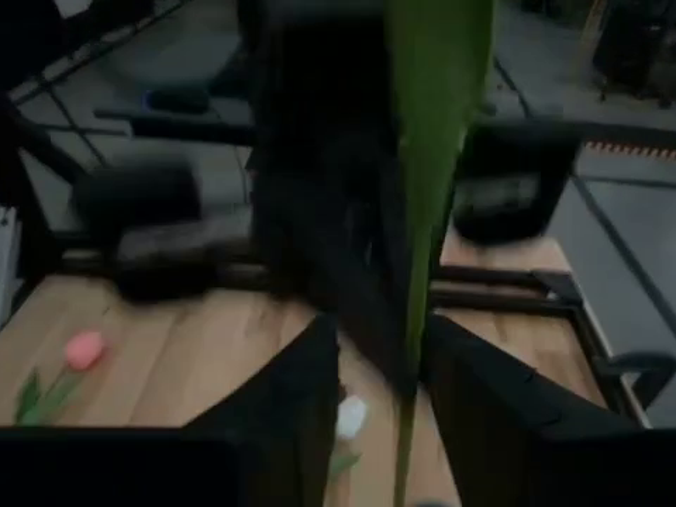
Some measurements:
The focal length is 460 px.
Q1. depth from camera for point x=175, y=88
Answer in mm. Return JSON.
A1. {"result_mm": 919}

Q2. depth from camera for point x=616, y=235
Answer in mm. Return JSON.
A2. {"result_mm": 2306}

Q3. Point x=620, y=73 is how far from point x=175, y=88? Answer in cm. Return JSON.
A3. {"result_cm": 463.8}

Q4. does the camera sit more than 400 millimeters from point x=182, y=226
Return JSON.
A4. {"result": false}

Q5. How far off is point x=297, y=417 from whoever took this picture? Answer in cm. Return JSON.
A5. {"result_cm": 6.0}

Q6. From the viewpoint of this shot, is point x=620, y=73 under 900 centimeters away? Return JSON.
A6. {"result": true}

